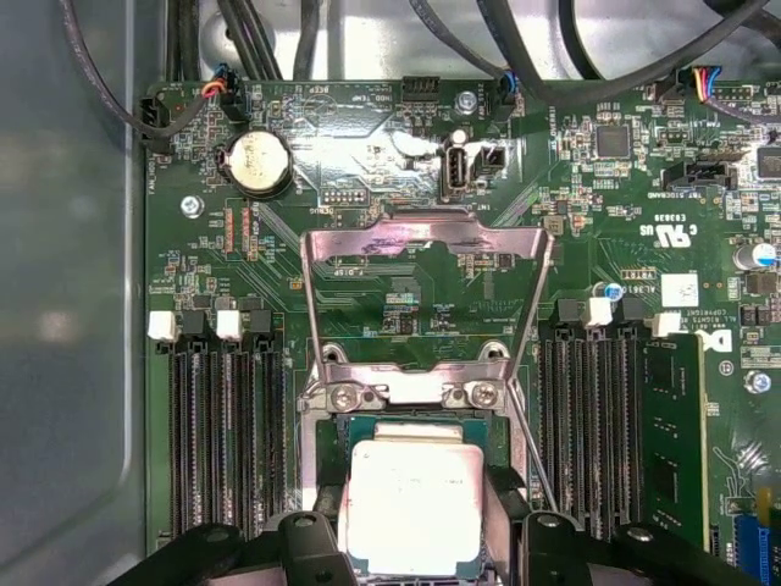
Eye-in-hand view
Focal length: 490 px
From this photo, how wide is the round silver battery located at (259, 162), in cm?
Approx. 2.4 cm
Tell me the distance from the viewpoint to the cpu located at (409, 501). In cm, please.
Approx. 15.2 cm
